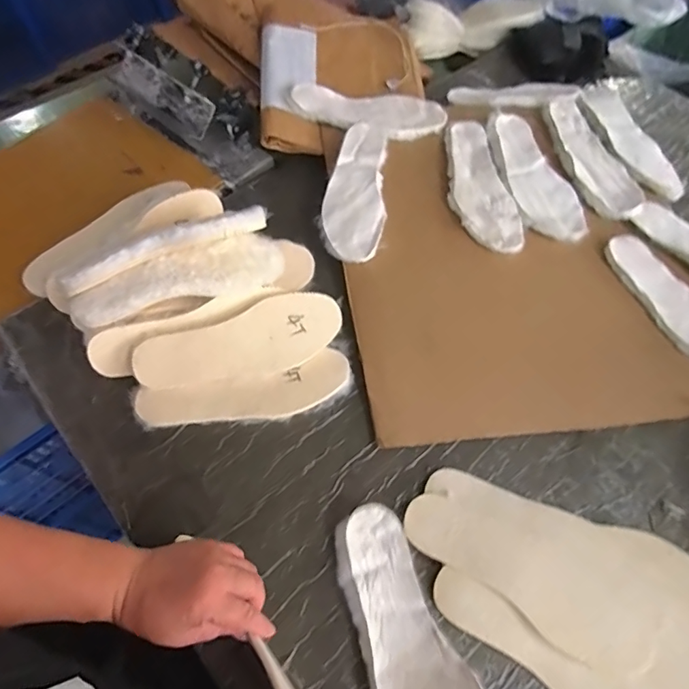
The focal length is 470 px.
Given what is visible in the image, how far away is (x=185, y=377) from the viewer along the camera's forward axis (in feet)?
1.901

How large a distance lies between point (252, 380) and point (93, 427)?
19.6cm

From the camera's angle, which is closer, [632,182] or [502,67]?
[632,182]

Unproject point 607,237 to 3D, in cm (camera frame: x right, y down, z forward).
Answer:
(39.7, -16.1, 71.1)

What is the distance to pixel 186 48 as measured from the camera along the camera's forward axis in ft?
3.064

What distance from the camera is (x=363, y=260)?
26.51 inches

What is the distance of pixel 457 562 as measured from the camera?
503 mm

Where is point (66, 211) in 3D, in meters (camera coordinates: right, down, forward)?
(-0.476, -0.228, 0.808)

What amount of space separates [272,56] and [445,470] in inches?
29.13

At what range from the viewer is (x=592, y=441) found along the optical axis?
589 millimetres

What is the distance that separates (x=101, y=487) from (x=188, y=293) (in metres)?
0.247

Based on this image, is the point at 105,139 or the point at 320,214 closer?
the point at 320,214

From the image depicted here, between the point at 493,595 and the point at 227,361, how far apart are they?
39.5cm

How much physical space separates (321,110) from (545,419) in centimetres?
59.6

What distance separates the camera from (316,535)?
1.721 feet

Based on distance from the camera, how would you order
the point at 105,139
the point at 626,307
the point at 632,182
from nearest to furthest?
1. the point at 626,307
2. the point at 632,182
3. the point at 105,139

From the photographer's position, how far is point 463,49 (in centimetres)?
98.3

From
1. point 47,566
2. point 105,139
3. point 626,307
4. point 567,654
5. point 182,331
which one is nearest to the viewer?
point 47,566

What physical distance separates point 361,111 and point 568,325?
47.8cm

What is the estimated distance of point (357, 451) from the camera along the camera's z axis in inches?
22.68

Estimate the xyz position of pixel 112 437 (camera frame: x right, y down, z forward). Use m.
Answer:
(-0.277, 0.111, 0.564)

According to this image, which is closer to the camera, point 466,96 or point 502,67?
point 466,96

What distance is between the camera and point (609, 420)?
0.599 m
